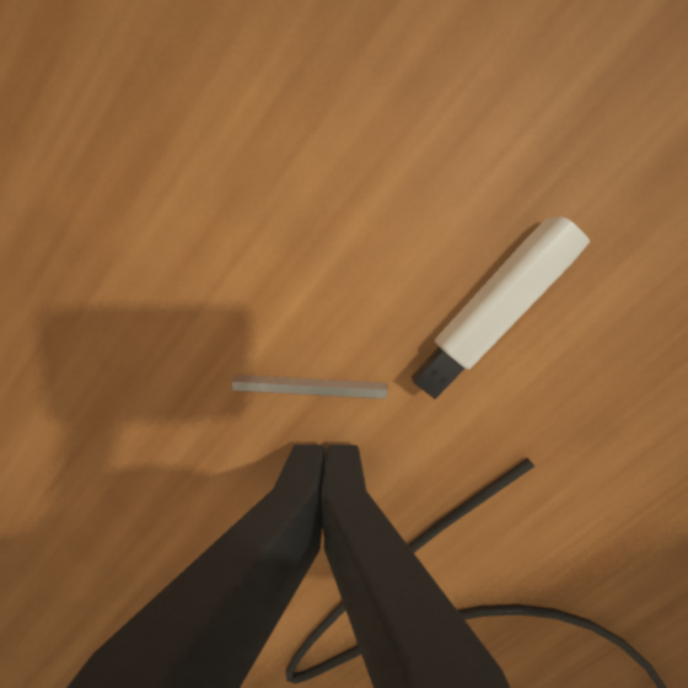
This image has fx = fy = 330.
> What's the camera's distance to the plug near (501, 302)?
Roughly 8.3 cm
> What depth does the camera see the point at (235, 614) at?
Roughly 6.0 cm
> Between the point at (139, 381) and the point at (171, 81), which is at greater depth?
The point at (139, 381)
